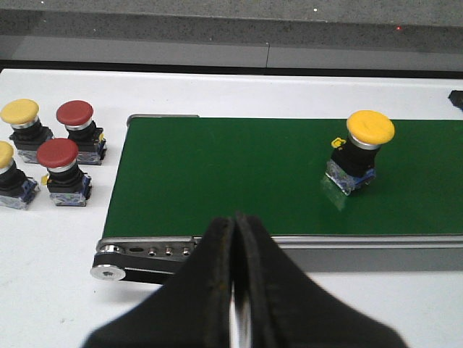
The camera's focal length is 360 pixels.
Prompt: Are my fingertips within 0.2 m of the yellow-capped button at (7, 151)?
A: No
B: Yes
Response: A: No

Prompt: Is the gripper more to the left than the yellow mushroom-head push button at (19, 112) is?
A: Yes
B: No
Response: B: No

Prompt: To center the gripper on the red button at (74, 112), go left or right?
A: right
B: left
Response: B: left

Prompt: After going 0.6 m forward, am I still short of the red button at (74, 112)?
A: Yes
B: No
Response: B: No

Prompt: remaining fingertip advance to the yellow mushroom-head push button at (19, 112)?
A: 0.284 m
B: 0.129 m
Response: A: 0.284 m

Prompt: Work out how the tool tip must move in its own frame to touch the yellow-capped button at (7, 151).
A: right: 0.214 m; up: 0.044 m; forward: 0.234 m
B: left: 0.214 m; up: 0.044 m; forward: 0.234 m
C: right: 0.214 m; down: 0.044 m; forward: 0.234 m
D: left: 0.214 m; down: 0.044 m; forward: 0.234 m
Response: D: left: 0.214 m; down: 0.044 m; forward: 0.234 m

